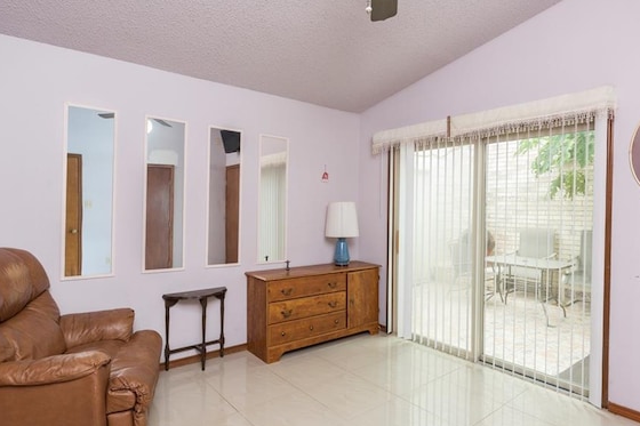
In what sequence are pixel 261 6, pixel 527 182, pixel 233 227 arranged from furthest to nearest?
1. pixel 233 227
2. pixel 527 182
3. pixel 261 6

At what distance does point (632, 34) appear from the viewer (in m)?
2.48

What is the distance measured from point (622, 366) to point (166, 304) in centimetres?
330

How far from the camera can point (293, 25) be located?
8.75 feet

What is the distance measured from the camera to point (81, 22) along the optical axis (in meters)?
2.37

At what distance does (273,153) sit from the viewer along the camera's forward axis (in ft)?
12.2

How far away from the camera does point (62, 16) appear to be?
2.30m

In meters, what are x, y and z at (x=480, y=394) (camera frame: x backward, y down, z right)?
(-2.73, 1.33, 1.17)

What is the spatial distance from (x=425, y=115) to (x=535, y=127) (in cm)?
106

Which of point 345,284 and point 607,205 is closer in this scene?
point 607,205

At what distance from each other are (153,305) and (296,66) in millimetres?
2353

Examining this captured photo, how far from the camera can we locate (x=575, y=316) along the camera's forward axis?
2.72 metres

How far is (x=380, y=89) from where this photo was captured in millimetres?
3838

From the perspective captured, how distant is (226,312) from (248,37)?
2.34m

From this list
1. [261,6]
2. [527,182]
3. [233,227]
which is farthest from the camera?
[233,227]

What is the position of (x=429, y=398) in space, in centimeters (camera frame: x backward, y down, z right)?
(-267, 133, 78)

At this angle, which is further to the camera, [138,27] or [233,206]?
[233,206]

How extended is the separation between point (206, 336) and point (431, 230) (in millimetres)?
2325

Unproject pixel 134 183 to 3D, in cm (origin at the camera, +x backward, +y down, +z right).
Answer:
(-291, -24, -148)

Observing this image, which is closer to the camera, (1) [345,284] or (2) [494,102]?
(2) [494,102]

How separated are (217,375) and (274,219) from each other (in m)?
1.50

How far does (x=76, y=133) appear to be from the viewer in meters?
2.66

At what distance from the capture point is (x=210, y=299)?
331 cm
